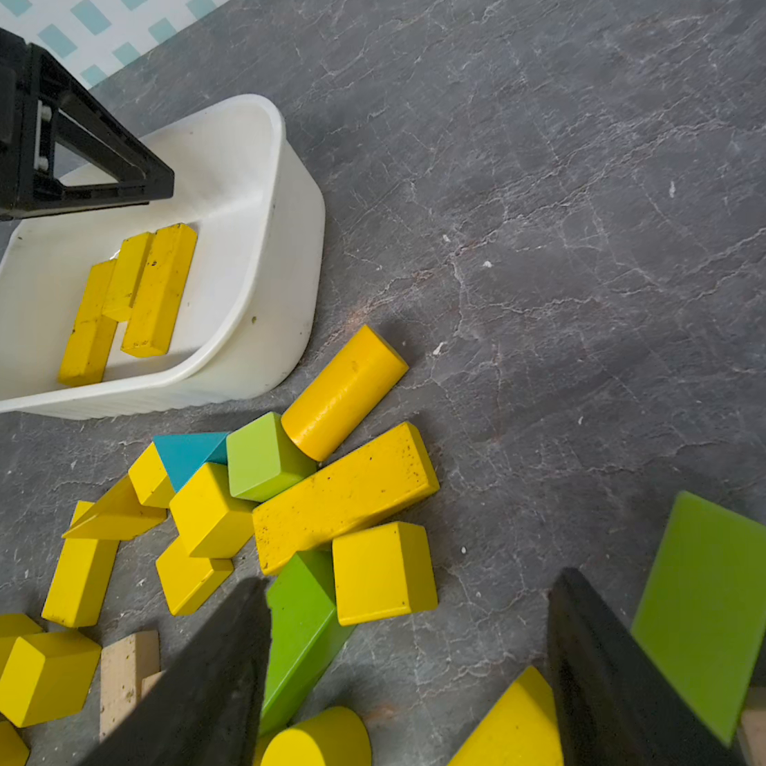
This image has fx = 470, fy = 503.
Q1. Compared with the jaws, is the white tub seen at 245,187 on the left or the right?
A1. left

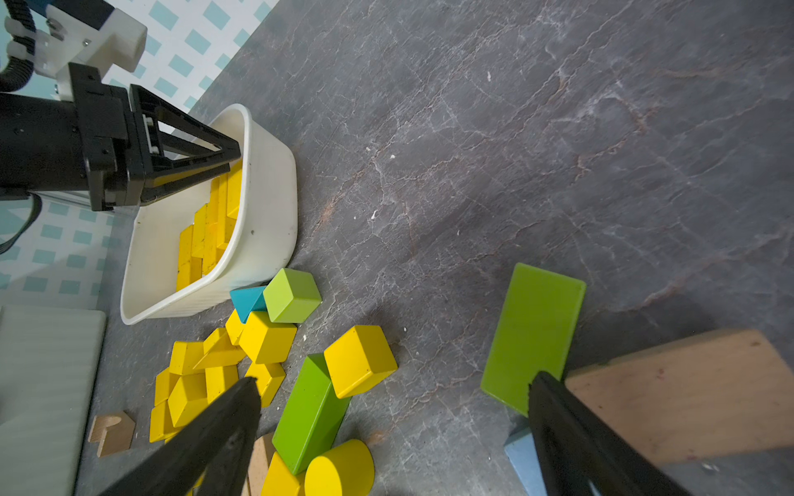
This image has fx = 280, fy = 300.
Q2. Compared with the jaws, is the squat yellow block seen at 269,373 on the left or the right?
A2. left

